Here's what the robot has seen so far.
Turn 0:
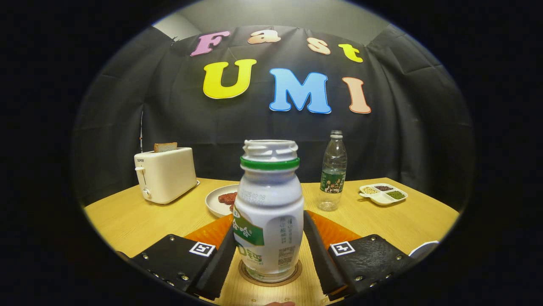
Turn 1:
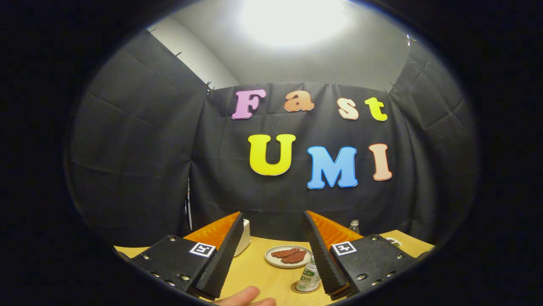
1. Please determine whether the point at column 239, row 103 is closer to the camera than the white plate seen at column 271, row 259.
No
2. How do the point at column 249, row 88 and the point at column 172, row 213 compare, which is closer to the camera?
The point at column 172, row 213
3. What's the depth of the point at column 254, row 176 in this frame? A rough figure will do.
85 centimeters
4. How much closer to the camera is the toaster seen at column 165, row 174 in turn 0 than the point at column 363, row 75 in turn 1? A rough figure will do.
96 centimeters
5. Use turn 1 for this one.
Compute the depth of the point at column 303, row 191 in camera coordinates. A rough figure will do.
80 centimeters
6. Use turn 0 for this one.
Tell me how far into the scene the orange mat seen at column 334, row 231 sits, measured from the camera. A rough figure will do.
9 centimeters
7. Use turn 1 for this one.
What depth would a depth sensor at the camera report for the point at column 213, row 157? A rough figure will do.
87 centimeters
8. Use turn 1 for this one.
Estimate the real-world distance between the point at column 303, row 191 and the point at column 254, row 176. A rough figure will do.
31 centimeters
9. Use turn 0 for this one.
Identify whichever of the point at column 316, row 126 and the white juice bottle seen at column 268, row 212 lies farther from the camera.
The point at column 316, row 126
